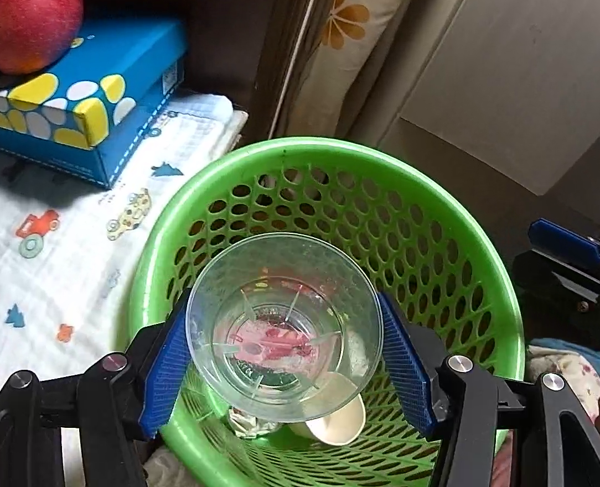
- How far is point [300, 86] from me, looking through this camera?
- 66.2 cm
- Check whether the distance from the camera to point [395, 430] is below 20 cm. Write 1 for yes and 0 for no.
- 0
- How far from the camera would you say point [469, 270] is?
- 26.2 cm
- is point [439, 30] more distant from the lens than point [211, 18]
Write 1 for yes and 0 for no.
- 1
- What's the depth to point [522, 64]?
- 39.0 cm
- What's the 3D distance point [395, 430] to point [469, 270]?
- 15.4 cm
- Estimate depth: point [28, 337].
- 16.6 cm
